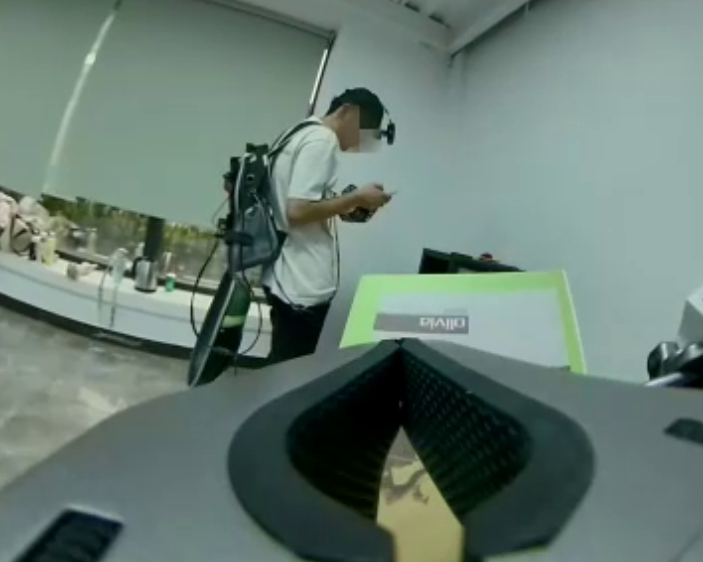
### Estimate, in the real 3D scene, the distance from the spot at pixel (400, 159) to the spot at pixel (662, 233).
Close to 66 inches.

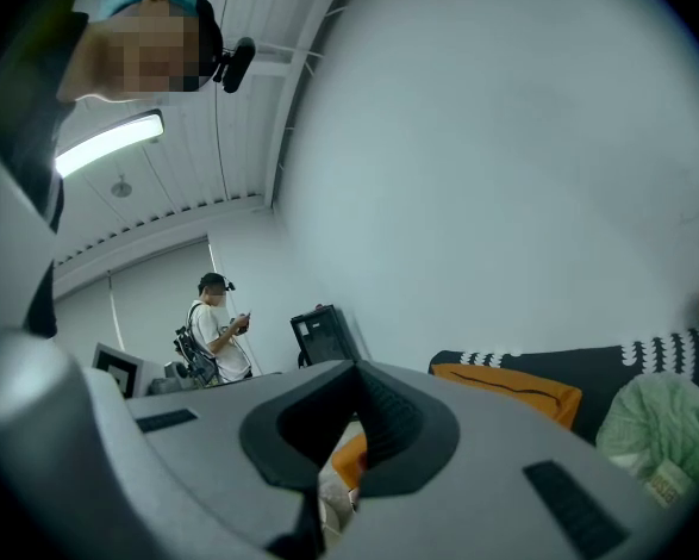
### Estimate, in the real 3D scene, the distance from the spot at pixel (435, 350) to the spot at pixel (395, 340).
Close to 12 inches.

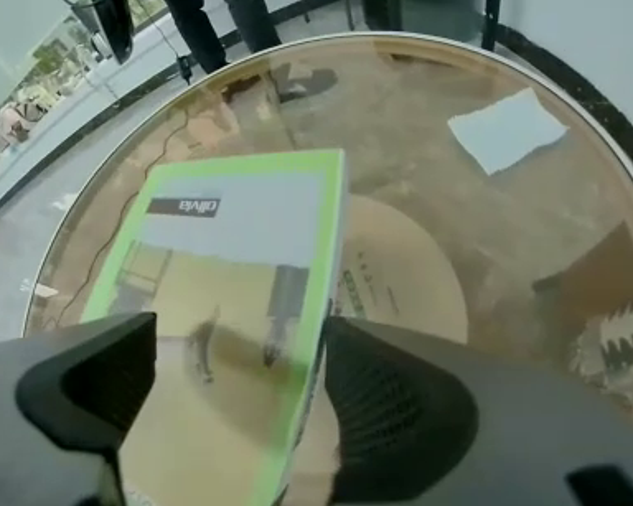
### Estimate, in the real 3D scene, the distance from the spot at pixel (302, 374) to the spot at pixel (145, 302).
Close to 4 inches.

